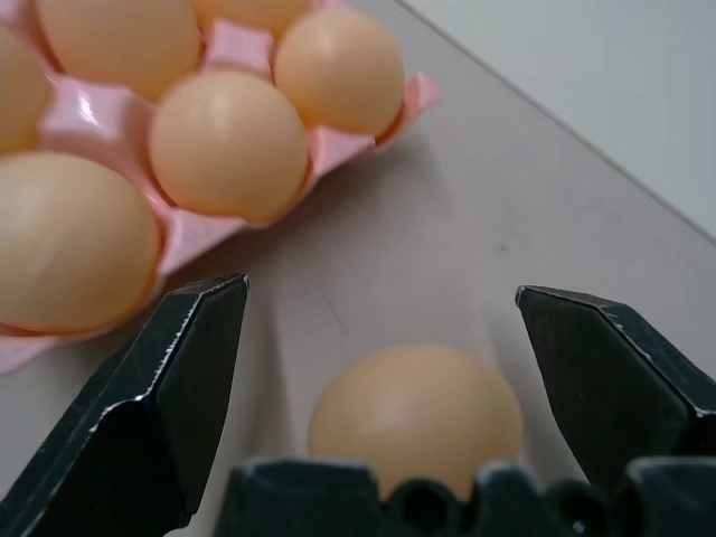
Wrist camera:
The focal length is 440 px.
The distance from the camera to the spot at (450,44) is 20.8 centimeters.
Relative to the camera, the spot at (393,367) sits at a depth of 9.4 centimeters.
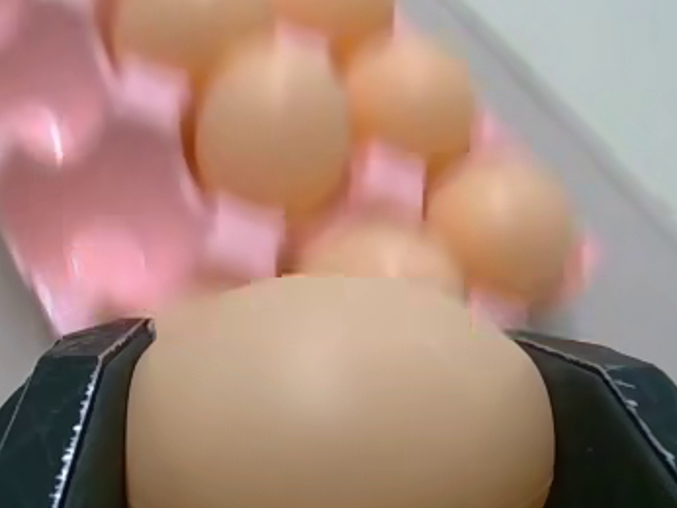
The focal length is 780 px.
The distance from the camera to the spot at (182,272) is 17.0 centimeters.
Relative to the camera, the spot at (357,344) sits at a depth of 8.0 centimeters.
